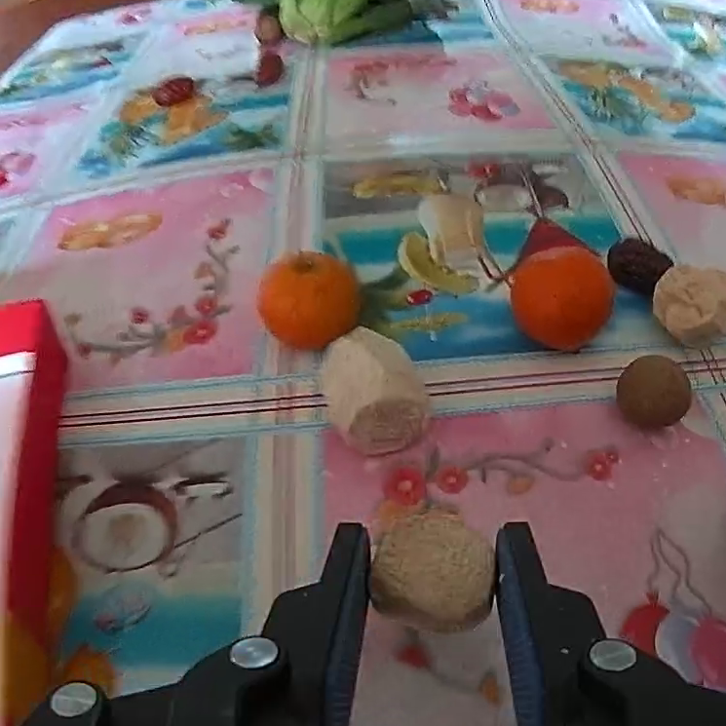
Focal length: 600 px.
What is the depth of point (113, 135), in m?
0.295
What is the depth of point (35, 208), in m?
0.252
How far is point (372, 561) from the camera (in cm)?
11.4
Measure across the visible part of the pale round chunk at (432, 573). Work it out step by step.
Actual span ~ 2.6 cm
Opposite edges: (430, 632), (436, 504)
Span in pixels = sqrt((436 - 430)**2 + (632 - 504)**2) = 128 px
